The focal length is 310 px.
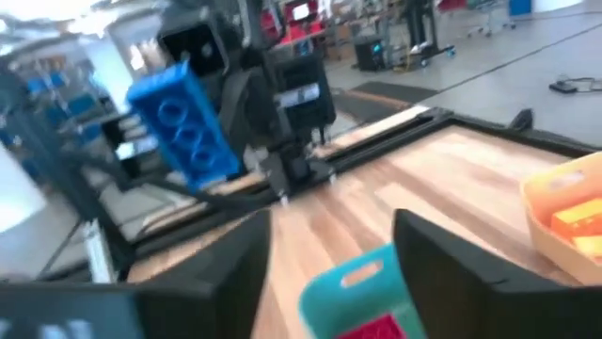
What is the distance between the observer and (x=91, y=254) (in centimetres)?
48.4

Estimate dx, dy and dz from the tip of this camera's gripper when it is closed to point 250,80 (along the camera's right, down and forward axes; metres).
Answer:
(-0.051, -0.086, 0.120)

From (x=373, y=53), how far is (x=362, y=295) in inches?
193.23

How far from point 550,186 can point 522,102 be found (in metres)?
2.734

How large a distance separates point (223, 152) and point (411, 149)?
0.543m

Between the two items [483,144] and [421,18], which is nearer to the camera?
[483,144]

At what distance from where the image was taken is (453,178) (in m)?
0.506

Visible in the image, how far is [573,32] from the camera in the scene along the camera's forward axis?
12.127 feet

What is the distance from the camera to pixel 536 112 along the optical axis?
2.316 m

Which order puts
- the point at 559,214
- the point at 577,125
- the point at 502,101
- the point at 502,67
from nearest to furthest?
the point at 559,214 → the point at 577,125 → the point at 502,101 → the point at 502,67

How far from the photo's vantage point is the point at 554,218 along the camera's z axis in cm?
34.2

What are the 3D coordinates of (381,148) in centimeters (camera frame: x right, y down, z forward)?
(16.3, -4.7, 64.9)

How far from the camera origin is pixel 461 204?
44.6 centimetres

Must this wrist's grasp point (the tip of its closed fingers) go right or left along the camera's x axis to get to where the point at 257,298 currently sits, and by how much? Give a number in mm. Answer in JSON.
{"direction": "left", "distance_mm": 24}

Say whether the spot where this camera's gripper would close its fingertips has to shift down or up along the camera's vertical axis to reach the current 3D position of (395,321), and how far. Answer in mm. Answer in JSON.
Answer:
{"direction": "down", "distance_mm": 127}

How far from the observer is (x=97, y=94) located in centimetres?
428.9

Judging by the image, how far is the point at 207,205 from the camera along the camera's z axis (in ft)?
1.871

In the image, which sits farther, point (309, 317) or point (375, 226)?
point (375, 226)

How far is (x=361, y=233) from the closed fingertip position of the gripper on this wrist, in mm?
362

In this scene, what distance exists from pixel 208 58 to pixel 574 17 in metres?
5.910

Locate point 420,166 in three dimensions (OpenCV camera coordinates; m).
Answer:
(0.217, -0.008, 0.570)

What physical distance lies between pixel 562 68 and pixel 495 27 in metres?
2.479

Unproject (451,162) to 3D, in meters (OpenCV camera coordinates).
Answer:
(0.264, -0.015, 0.550)

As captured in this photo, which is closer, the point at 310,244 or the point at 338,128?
the point at 310,244

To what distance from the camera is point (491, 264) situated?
67 millimetres

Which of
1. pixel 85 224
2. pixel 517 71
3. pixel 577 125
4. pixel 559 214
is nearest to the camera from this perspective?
pixel 559 214

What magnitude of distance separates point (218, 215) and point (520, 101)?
286.7 centimetres
